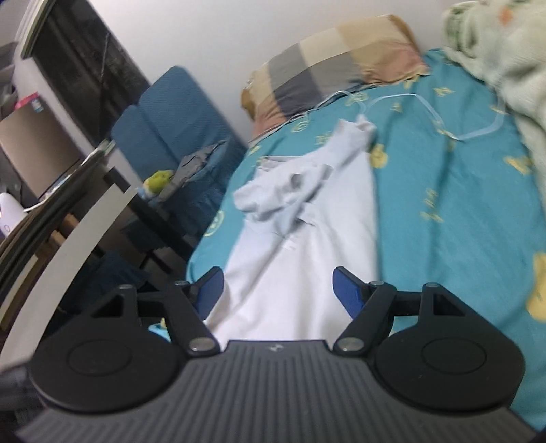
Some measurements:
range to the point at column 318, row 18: 35.0 inches
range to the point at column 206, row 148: 46.4 inches
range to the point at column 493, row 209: 9.1 inches
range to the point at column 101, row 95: 50.8 inches
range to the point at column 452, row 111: 15.2 inches
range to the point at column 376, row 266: 9.8 inches
